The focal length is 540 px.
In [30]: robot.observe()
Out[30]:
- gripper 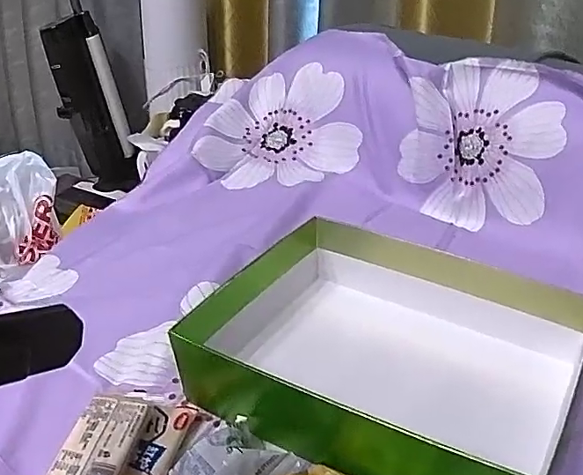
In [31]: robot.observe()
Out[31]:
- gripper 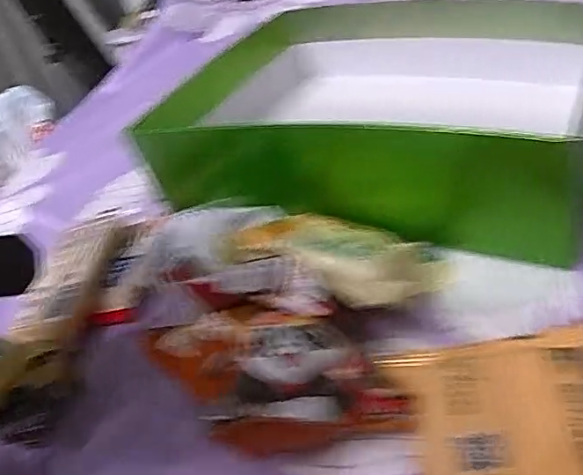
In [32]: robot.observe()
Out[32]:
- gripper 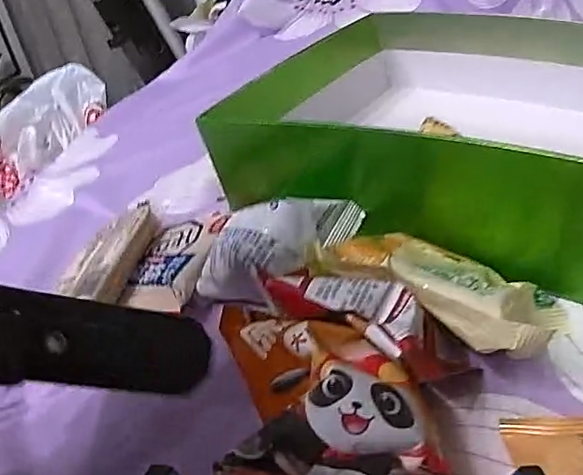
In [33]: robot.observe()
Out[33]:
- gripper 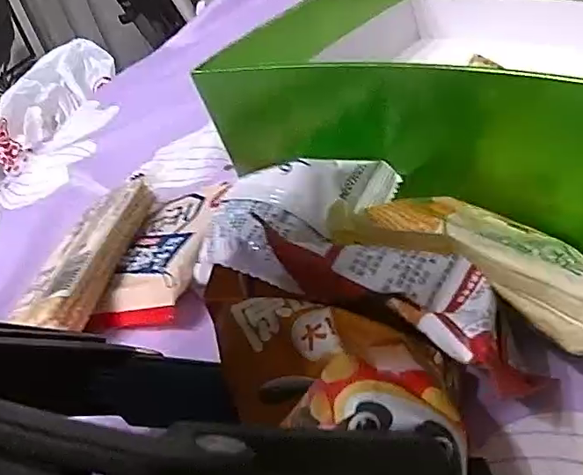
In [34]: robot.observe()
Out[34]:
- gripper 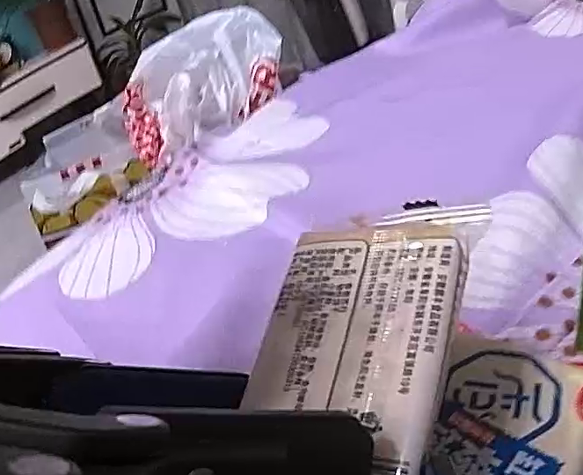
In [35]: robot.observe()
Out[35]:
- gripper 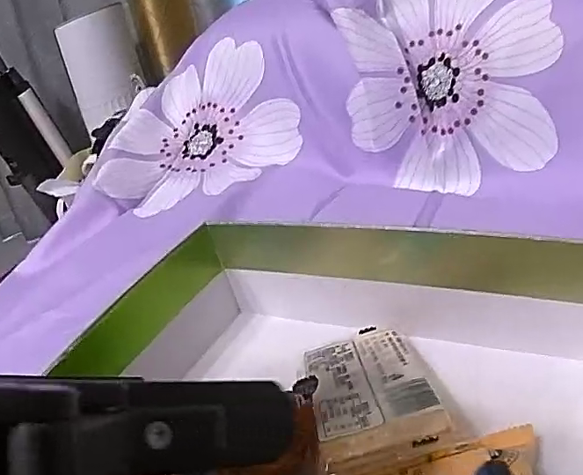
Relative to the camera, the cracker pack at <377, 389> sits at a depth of 0.227 m.
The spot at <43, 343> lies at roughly 0.387 m from the camera.
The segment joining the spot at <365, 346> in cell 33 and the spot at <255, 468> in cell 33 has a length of 0.048 m.
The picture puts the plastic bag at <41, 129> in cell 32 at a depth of 0.829 m.
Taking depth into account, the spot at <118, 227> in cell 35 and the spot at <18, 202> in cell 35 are 1.562 m apart.
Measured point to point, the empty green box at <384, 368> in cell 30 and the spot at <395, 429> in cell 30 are 0.146 m apart.
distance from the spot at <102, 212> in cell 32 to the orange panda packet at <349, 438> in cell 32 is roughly 0.308 m
